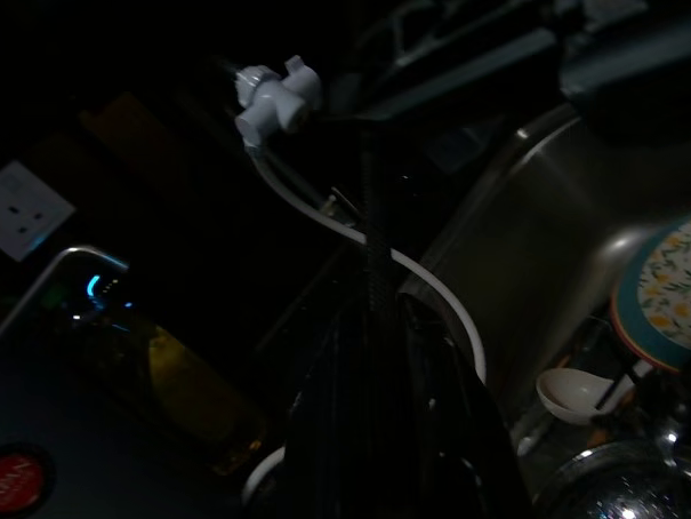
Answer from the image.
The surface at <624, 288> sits 460 millimeters from the camera.
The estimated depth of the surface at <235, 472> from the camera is 448 millimeters.
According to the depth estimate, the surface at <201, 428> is 465 millimeters from the camera.
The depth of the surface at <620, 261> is 548 millimeters.
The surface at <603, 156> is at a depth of 531 millimeters.
